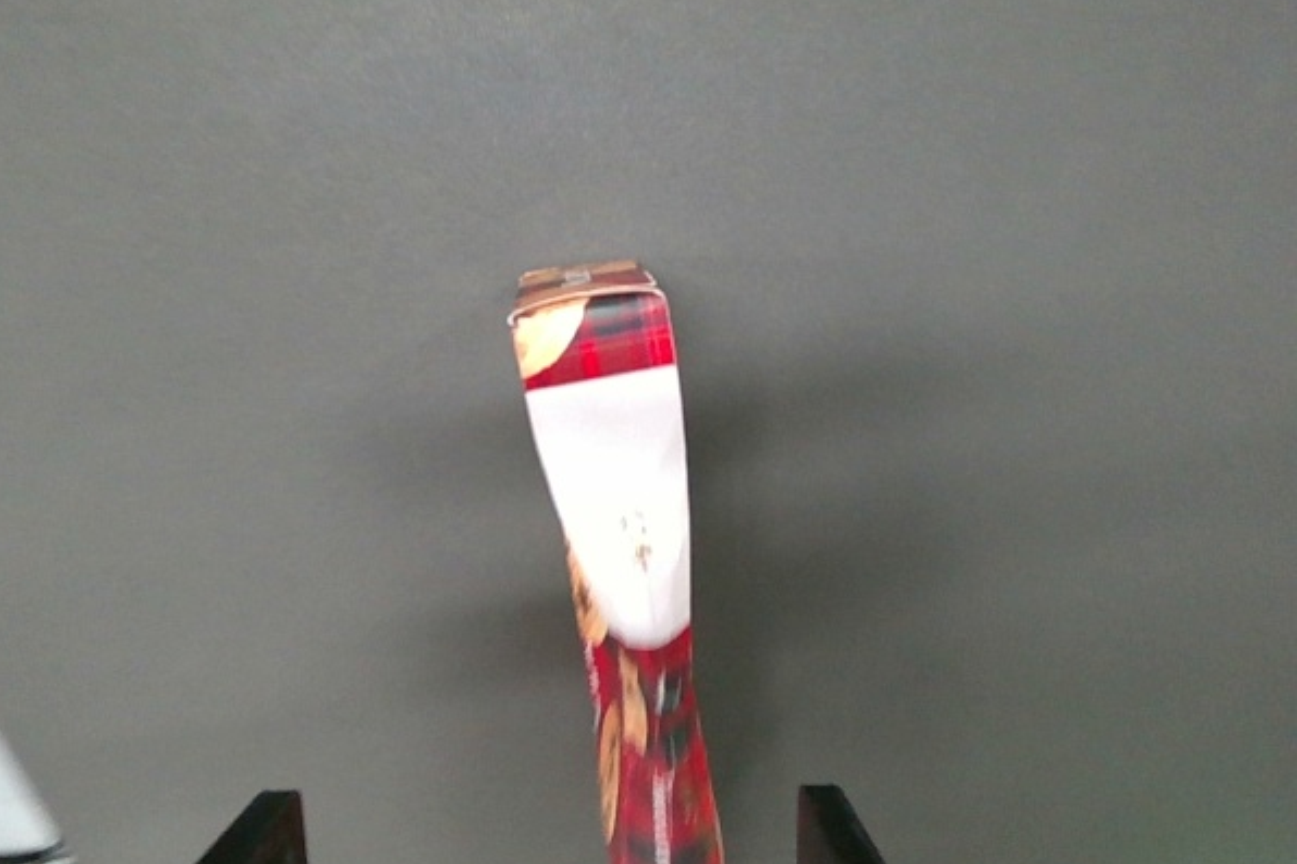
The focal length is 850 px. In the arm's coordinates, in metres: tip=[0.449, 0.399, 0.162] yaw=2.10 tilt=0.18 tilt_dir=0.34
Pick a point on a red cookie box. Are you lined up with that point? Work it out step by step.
Red cookie box: at (623, 640)
Spot straight below the gripper: (573, 597)
Gap right in the image ≈ 0.015 m
Gap up in the image ≈ -0.011 m
Image right, in the arm's axes = (cos(yaw), sin(yaw)) = (cos(2.10), sin(2.10)) = (-0.505, 0.863)
Image up, in the arm's axes = (-sin(yaw), cos(yaw)) = (-0.863, -0.505)
Move = gap right × image right + gap up × image up = 0.015 × (-0.505, 0.863) + (-0.011) × (-0.863, -0.505) = (0.002, 0.018) m
New position = tip + move = (0.449, 0.399) + (0.002, 0.018) = (0.451, 0.417) m
Distance to move = √(0.002² + 0.018²) = 0.018 m
Lined up (within 0.02 m)? 0.018 < 0.02, so yes
